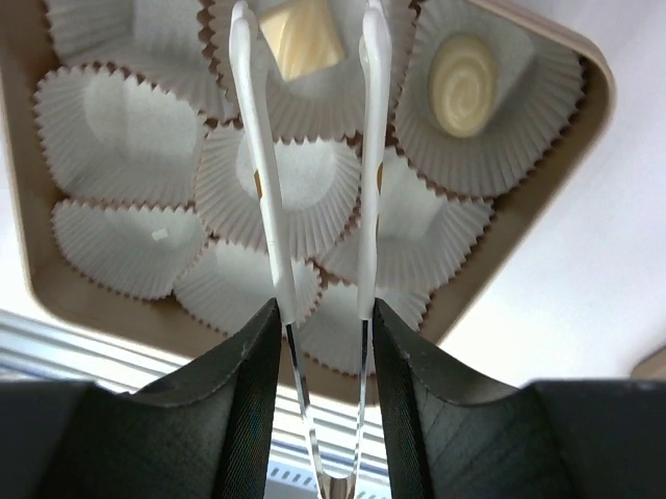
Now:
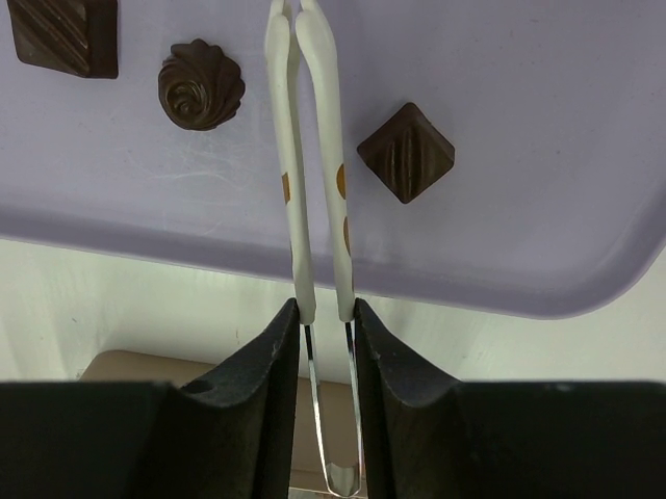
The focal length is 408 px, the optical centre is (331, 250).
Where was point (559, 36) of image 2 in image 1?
out of view
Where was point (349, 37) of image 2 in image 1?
out of view
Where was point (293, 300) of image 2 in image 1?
on the gripper
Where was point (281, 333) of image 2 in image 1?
on the gripper
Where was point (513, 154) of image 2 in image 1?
out of view
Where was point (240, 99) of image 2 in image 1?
out of view
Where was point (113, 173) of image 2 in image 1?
out of view
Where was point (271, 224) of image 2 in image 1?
out of view
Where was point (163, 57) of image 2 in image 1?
out of view
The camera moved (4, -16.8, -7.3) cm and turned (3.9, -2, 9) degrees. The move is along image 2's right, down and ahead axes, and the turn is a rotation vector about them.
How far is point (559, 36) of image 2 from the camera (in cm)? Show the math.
In image 1: out of view, so can't triangulate
Estimated depth ≈ 13.3 cm
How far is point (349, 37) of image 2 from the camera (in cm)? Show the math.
In image 1: out of view, so can't triangulate
Estimated depth ≈ 13.5 cm
